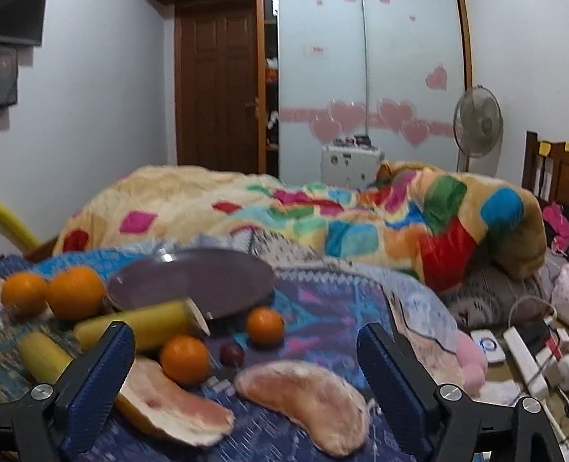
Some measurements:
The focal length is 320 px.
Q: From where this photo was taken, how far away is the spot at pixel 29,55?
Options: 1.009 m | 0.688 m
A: 1.009 m
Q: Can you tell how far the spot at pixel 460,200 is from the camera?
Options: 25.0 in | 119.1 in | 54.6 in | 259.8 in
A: 25.0 in
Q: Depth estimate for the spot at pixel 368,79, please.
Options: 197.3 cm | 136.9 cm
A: 197.3 cm
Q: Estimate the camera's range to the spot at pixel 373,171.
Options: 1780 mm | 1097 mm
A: 1780 mm
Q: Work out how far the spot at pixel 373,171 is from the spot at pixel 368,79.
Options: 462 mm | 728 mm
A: 728 mm
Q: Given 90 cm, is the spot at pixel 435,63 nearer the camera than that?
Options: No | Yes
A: No
